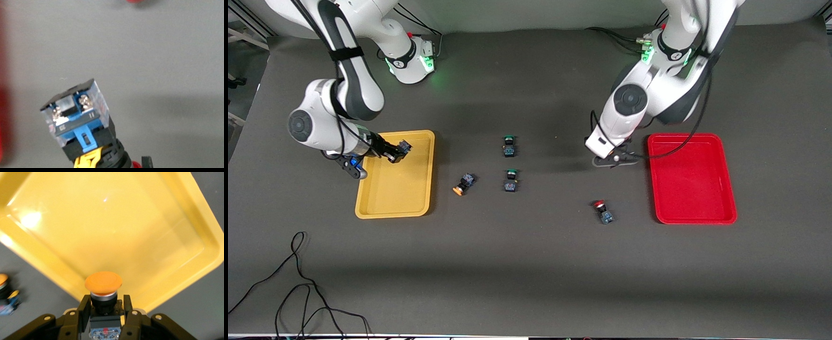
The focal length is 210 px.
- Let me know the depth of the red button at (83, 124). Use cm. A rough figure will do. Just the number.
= 11
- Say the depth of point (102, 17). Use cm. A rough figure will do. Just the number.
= 28
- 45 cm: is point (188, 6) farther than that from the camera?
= No.
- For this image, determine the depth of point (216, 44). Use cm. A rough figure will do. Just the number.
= 27
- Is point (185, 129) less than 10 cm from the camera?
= No.
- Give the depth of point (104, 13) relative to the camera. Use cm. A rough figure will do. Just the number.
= 28
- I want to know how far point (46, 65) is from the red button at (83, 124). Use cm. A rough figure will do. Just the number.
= 21
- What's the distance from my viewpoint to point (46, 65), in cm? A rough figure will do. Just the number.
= 30
